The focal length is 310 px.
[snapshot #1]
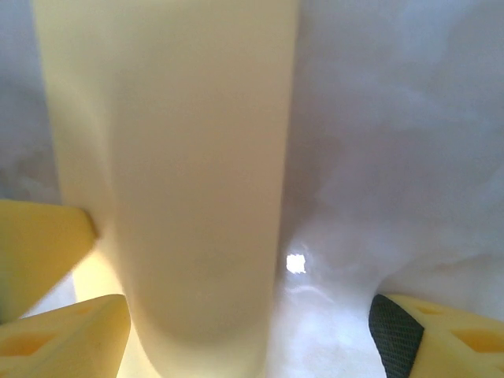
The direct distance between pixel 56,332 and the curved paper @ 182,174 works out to 5.1 cm.
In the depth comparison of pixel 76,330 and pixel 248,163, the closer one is pixel 76,330.
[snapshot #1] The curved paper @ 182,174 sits 9.6 cm from the camera.
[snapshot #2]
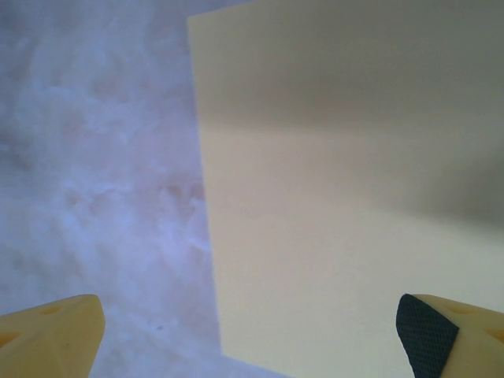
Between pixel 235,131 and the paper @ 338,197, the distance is 5.7 cm.
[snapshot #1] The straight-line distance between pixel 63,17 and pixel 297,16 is 6.8 cm.
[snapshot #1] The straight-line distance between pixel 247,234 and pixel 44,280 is 5.9 cm.
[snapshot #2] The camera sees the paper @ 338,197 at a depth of 13.5 cm.
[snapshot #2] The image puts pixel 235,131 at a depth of 14.9 cm.
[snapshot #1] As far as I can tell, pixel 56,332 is 6.8 cm from the camera.
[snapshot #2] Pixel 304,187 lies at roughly 14.1 cm from the camera.
